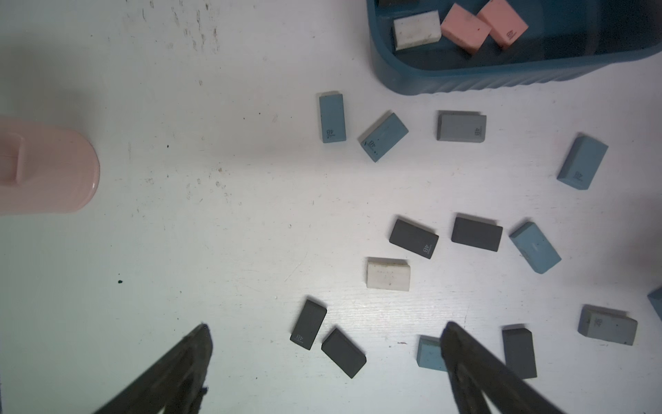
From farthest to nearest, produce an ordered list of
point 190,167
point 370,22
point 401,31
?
point 190,167
point 401,31
point 370,22

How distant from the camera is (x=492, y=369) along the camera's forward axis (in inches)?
2.72

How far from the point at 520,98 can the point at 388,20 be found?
155mm

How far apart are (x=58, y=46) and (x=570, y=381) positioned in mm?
663

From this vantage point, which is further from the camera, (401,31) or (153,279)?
(153,279)

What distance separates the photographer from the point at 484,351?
7.6 cm

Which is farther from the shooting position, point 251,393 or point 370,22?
point 251,393

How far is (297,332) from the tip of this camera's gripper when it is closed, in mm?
178

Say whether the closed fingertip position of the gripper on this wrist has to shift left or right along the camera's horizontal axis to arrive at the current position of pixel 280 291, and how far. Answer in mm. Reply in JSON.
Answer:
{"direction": "left", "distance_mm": 52}

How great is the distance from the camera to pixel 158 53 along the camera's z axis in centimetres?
26.0

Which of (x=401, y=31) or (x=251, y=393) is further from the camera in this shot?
(x=251, y=393)

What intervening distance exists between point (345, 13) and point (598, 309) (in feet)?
1.287

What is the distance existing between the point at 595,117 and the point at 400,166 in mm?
201

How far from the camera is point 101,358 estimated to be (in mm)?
275

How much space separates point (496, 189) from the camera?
0.243 meters

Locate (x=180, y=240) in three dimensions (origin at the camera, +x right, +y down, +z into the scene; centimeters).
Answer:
(-16.7, 3.9, 26.5)

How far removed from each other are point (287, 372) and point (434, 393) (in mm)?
163

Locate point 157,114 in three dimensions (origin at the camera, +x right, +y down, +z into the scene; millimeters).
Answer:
(-191, -95, 262)

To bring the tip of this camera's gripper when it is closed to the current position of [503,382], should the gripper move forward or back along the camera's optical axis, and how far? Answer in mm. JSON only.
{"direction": "back", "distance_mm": 30}

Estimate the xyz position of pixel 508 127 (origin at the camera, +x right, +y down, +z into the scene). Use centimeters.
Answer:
(18.8, -7.5, 24.1)

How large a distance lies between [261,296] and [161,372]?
0.200 metres

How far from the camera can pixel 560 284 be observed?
24.3 centimetres

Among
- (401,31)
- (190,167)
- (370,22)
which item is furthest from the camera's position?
(190,167)

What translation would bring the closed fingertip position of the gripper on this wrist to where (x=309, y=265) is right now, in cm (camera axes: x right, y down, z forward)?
(-2.0, 1.3, 16.2)

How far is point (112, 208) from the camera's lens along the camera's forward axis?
0.882 feet

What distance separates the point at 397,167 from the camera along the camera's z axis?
0.815 feet

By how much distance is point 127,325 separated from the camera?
0.272 meters
